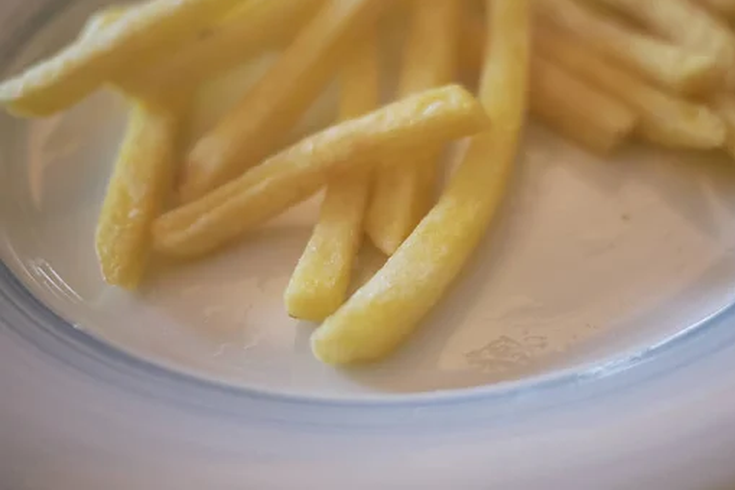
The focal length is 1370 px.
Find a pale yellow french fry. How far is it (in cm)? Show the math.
Pixel: (318, 166)
Edge pixels: (156, 242), (471, 97)
Size in pixels = √((471 − 156)² + (242 − 97)²) = 347 px
Physical size ≈ 6.5 cm
Depth = focal length × physical size / size in pixels = 1370 × 6.5 / 347 = 25.7 cm
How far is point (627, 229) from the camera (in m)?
0.272
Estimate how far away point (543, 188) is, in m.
0.280
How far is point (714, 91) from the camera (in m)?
0.278
